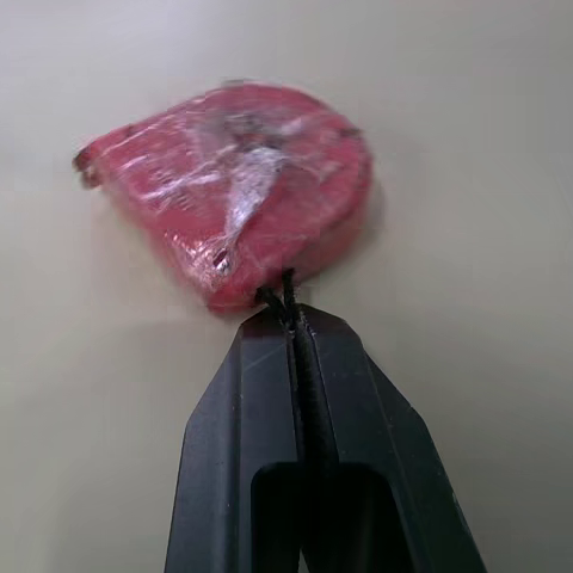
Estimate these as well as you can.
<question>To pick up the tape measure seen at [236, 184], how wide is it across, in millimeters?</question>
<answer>approximately 55 millimeters</answer>
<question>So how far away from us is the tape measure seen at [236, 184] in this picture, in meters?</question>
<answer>approximately 0.101 meters</answer>
